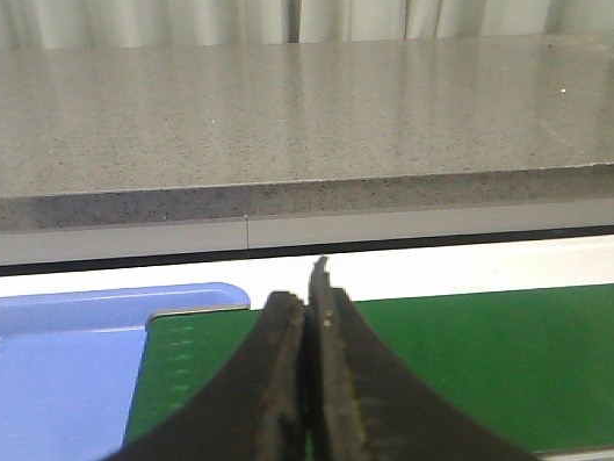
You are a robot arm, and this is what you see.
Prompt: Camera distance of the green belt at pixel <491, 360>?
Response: about 403 millimetres

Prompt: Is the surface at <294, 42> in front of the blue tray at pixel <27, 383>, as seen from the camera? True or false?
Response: false

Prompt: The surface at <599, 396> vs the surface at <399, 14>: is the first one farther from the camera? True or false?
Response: false

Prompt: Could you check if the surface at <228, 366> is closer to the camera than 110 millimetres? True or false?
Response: true

